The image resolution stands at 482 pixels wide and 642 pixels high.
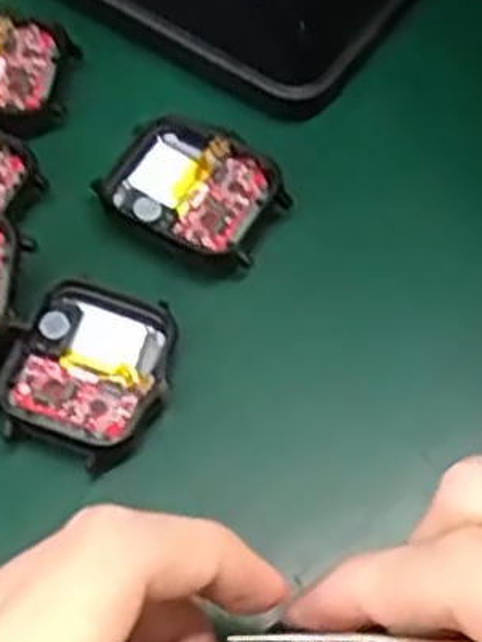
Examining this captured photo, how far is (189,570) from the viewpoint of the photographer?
0.195 m

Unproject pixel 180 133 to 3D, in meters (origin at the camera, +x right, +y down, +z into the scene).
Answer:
(-0.017, -0.053, 0.304)

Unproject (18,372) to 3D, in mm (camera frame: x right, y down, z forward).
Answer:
(-55, 13, 261)

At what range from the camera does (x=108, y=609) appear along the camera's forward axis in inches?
7.04

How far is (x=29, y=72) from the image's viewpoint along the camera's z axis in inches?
12.25

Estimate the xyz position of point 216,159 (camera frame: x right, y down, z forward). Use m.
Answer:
(-0.007, -0.045, 0.301)

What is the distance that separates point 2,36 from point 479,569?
0.212 m

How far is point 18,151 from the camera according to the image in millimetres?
297

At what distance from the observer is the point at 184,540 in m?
0.197

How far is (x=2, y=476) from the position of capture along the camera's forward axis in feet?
0.856

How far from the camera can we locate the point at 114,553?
0.600ft

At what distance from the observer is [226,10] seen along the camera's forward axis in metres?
0.335

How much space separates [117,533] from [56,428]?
0.075 metres

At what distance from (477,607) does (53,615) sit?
0.077m

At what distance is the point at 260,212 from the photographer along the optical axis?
29.4 centimetres
